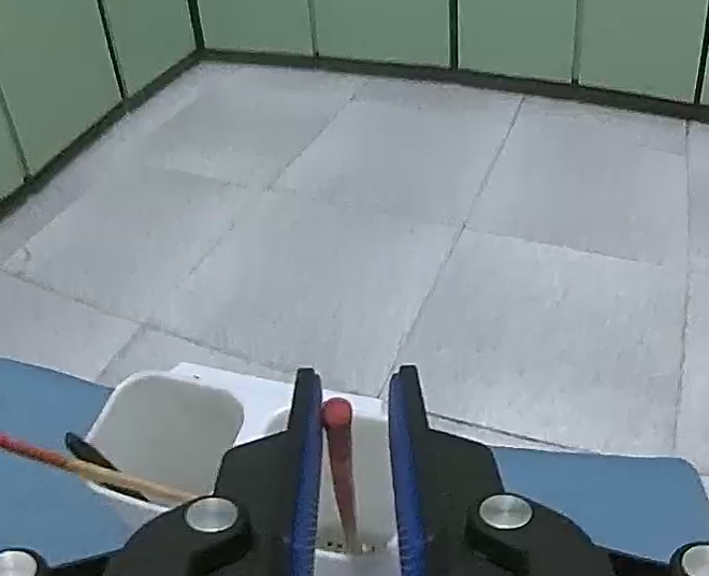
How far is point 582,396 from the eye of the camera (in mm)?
1050

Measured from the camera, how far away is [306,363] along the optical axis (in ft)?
3.806

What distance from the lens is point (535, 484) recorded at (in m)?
0.393

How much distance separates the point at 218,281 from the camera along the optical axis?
4.408 feet

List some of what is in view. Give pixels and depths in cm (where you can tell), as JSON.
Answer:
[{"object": "white plastic two-pocket utensil holder", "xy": [167, 386], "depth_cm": 31.9}, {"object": "red-topped wooden chopstick", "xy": [342, 473]}]

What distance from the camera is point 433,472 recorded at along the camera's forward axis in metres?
0.096

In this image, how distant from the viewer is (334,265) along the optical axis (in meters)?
1.353

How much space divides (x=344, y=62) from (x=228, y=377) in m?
1.904

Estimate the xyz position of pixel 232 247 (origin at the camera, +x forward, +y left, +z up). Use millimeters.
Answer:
(1421, 265, 86)

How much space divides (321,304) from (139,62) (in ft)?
3.913

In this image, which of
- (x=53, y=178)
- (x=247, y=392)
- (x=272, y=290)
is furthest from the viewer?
(x=53, y=178)

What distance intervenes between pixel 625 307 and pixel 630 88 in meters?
0.845

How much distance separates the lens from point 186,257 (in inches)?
55.65

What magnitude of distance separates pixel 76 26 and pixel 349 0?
831mm

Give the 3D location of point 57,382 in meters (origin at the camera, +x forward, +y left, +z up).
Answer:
(0.480, 0.233, -0.078)

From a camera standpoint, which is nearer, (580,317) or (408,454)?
(408,454)

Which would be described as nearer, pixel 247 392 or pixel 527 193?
pixel 247 392

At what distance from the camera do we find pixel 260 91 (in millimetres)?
2015
